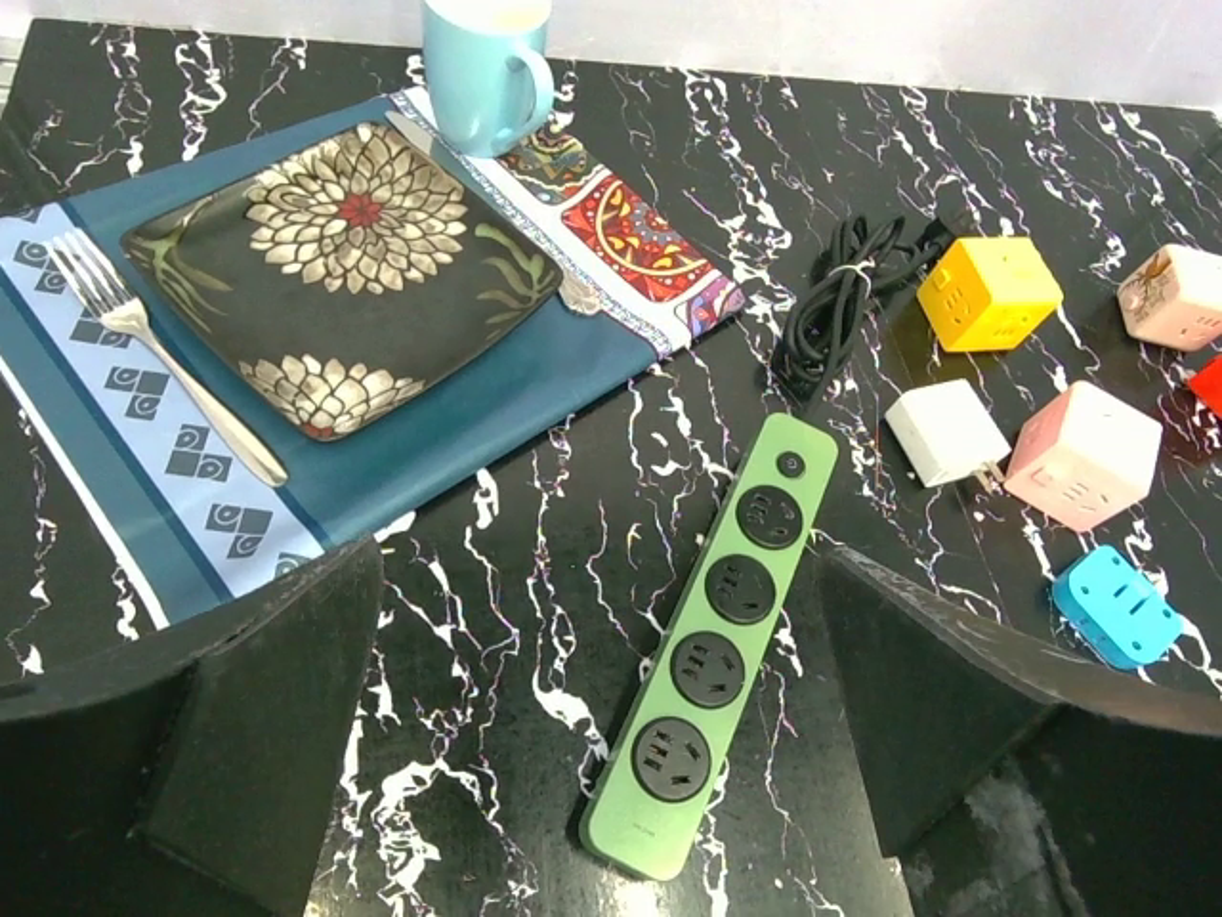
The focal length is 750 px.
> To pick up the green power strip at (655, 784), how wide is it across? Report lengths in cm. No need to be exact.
5 cm.
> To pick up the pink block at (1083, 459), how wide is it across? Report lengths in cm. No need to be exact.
8 cm.
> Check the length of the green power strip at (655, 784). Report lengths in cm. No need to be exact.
25 cm.
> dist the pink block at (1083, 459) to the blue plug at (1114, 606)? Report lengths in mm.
89 mm.
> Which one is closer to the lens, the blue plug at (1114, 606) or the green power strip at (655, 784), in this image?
The green power strip.
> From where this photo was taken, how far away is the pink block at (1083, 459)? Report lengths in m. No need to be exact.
0.44 m.
